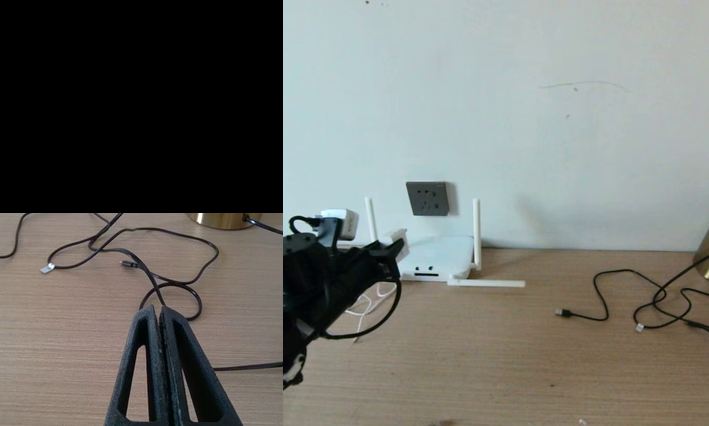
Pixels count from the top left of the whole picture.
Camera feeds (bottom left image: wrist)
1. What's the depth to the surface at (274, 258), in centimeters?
48.6 centimeters.
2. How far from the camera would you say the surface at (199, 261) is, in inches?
18.6 inches.
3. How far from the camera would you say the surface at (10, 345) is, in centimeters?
35.1 centimeters.
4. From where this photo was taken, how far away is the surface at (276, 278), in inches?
17.9 inches.
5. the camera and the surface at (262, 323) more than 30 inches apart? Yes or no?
No.
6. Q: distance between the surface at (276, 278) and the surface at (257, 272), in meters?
0.025 meters.
